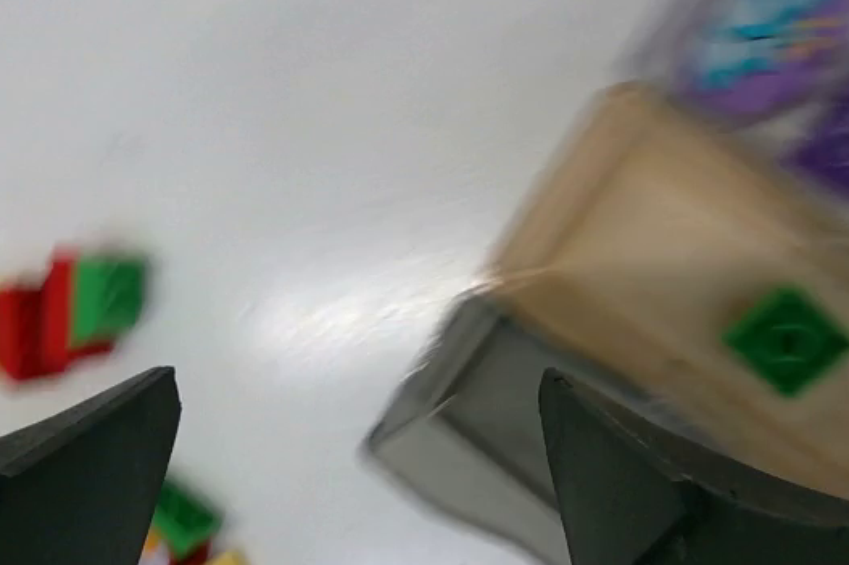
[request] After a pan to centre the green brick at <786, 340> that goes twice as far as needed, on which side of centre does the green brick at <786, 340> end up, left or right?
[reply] left
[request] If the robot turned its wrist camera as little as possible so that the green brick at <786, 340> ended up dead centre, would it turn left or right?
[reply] right
